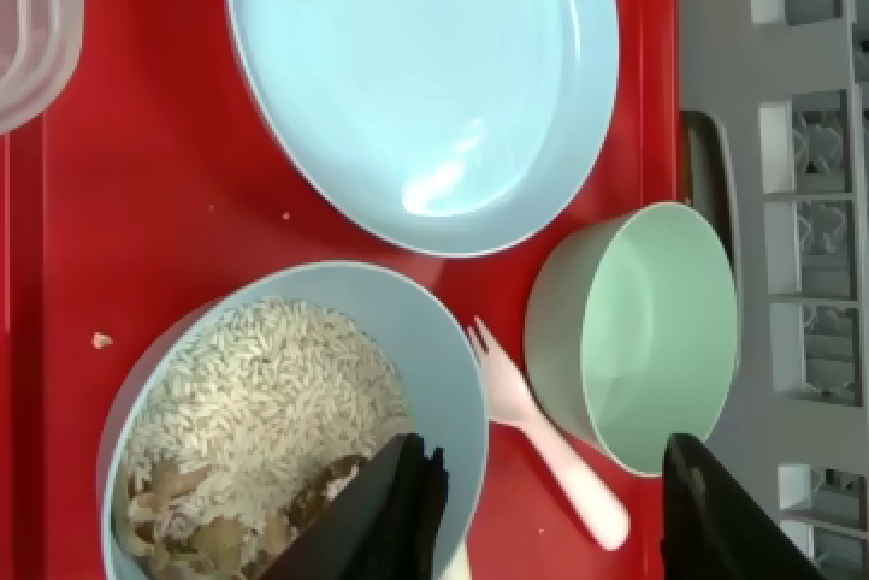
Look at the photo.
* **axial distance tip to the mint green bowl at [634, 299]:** 26 cm
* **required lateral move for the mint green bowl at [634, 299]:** right
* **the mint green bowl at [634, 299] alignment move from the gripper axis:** right 4 cm and down 15 cm
